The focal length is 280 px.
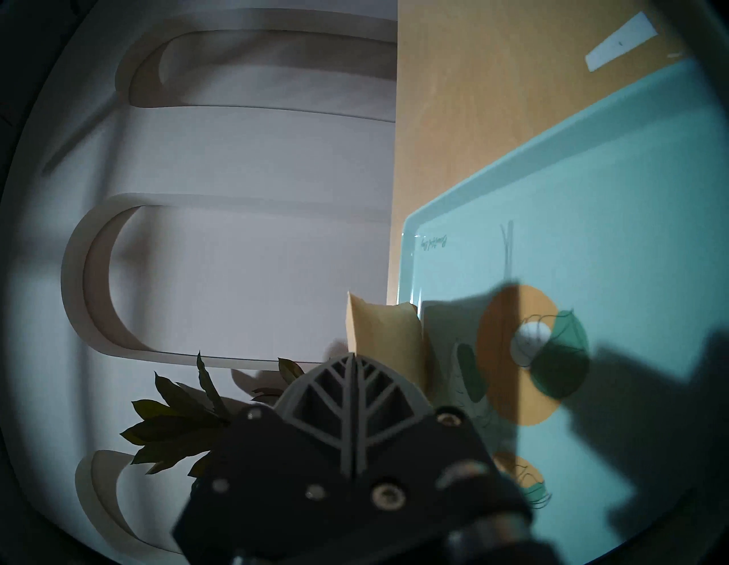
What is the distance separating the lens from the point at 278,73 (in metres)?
1.557

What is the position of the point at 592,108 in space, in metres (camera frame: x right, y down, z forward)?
(0.087, -0.064, 0.083)

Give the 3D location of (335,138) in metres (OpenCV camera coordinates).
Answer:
(-0.124, -0.727, 1.368)

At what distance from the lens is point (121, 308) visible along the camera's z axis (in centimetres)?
132.0

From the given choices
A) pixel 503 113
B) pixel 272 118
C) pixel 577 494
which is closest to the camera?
pixel 577 494

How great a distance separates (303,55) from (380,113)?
0.640 metres

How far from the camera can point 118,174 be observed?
119.3cm

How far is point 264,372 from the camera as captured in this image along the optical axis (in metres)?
1.225

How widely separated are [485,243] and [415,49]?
334 mm

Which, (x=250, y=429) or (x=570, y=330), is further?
(x=570, y=330)

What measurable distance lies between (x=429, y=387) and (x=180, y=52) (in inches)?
94.09

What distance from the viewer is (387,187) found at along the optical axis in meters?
1.384

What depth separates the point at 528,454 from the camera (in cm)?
12.0

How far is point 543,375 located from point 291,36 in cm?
228.1

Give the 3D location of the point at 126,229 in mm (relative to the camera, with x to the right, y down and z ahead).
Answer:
(-1284, -282, 1355)

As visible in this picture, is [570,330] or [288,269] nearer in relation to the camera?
[570,330]

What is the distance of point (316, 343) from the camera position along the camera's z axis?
1469 millimetres

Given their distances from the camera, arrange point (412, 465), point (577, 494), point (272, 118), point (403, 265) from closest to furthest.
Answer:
point (412, 465) < point (577, 494) < point (403, 265) < point (272, 118)

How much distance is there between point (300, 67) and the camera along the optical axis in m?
1.580

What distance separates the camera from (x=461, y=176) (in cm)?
21.6

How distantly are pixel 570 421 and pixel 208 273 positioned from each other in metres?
1.583

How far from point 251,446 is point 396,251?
333mm

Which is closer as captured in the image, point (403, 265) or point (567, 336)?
point (567, 336)
